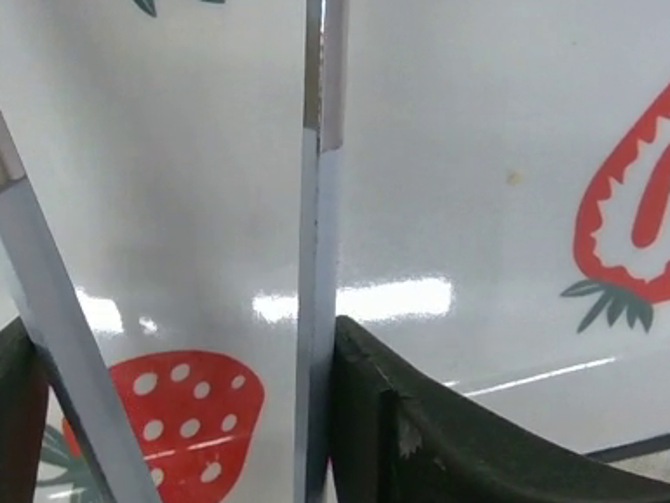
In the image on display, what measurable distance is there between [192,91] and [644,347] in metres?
0.13

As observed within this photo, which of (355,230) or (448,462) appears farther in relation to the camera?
(355,230)

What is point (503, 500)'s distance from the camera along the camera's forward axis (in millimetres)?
69

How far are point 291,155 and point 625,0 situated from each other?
0.261 feet

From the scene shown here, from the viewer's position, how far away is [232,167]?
0.551 feet

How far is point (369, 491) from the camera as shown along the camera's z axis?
4.62 inches

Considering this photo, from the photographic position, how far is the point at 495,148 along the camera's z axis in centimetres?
18.2

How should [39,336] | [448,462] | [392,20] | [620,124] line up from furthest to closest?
[620,124], [392,20], [39,336], [448,462]

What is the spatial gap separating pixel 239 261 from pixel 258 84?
0.136 feet

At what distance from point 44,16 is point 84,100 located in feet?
0.06

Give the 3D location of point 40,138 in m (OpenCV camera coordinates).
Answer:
(-0.064, -0.025, 0.155)

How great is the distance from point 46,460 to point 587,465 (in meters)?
0.14

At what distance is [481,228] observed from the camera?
188mm

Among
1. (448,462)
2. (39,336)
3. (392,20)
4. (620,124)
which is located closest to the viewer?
(448,462)

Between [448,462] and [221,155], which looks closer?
[448,462]

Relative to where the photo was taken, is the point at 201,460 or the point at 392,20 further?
the point at 201,460

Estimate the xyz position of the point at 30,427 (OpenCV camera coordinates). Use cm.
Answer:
(-5.2, 3.0, 12.3)

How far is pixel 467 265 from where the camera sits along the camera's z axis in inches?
7.51

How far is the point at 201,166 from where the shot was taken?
0.17 metres

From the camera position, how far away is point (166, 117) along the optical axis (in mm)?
161

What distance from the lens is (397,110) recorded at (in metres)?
0.17

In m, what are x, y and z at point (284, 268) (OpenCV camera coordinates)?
(-0.012, 0.004, 0.180)

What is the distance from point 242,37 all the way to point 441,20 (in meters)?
0.04
